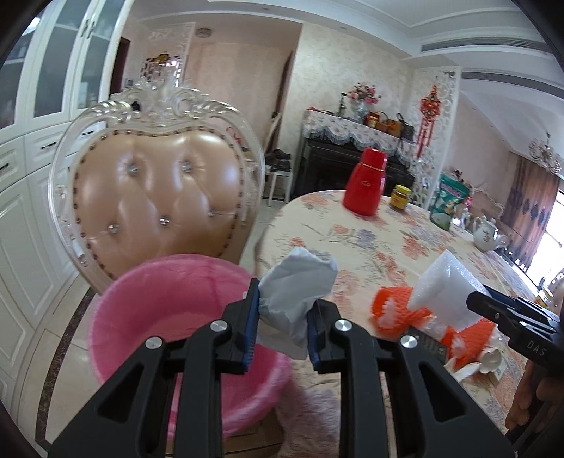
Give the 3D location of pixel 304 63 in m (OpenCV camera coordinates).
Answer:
(0.293, -2.121, 2.118)

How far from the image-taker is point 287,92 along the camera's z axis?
2.308 m

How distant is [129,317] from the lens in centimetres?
25.0

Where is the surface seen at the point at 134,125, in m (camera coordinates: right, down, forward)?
(-0.320, -0.232, 0.352)

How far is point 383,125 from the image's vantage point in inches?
91.83

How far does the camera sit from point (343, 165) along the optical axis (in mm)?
2358

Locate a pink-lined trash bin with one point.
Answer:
(165, 317)

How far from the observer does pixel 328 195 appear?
0.844 metres

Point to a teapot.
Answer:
[486,234]

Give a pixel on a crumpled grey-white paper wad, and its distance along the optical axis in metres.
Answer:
(295, 285), 0.106 metres

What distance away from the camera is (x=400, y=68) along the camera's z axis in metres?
2.144

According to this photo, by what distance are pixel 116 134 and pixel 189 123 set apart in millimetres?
178

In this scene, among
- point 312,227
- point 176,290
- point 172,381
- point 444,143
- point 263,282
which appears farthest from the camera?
point 444,143

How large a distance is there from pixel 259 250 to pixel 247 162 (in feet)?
0.795

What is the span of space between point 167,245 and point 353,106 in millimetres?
2828

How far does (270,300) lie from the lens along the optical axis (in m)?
0.104

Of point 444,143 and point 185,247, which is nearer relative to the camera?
point 185,247

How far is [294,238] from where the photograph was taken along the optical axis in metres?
0.505

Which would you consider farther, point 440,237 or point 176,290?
point 440,237

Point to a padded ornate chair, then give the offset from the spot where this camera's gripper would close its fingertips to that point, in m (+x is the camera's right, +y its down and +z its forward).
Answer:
[155,193], offset (-0.262, -0.115, 0.265)

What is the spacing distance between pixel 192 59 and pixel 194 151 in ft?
13.335

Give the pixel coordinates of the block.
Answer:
(448,285)
